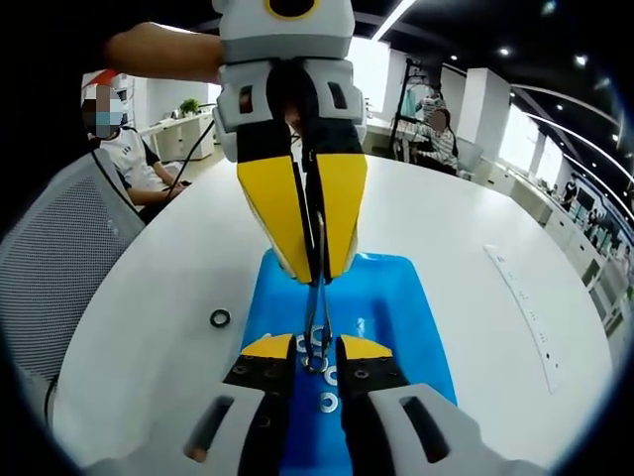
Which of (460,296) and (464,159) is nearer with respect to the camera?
(460,296)

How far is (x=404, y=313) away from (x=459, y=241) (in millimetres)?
230

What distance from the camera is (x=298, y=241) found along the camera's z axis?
0.071 meters

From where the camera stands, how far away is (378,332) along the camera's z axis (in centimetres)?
16.5

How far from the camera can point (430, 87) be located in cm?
117.9

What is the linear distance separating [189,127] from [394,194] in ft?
11.176

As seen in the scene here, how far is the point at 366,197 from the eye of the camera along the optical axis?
0.374m

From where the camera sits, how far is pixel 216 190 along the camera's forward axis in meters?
0.348

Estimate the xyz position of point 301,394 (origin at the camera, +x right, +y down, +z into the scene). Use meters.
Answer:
(-0.011, 0.106, 0.120)

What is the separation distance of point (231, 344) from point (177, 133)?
3695 millimetres

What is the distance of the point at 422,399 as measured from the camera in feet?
0.154

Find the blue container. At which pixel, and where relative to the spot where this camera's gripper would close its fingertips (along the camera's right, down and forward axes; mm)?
[395,297], offset (65, -13, 47)

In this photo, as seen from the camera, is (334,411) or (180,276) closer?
(334,411)

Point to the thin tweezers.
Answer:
[318, 307]

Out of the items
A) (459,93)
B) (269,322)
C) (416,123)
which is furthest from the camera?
(459,93)

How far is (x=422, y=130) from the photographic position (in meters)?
1.681

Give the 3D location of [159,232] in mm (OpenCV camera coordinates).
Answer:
(-228, -15, 240)

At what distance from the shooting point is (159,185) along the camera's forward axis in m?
0.705

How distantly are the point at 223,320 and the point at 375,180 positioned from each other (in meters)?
0.418
